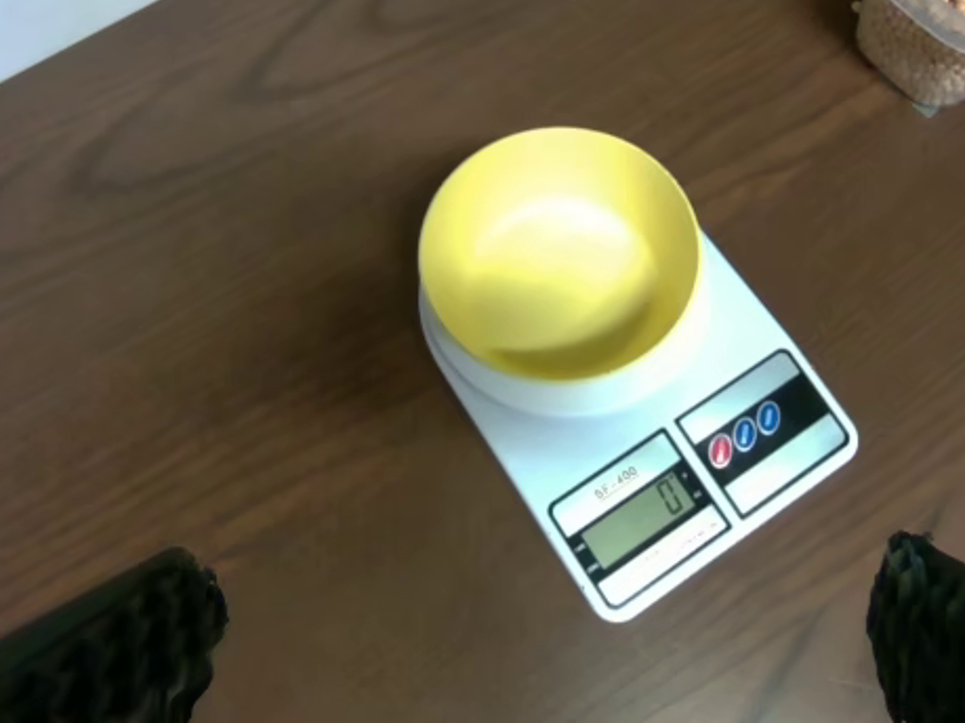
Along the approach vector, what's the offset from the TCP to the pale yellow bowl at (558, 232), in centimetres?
25.5 centimetres
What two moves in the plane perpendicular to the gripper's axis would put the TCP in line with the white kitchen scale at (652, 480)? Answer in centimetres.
right by 4.9 centimetres, down by 12.5 centimetres
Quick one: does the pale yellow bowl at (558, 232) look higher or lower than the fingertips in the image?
higher
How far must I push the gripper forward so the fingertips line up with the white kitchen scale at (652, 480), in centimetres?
18.9 centimetres
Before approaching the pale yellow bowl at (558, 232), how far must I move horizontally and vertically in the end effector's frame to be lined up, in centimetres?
right by 0.5 centimetres, down by 2.6 centimetres
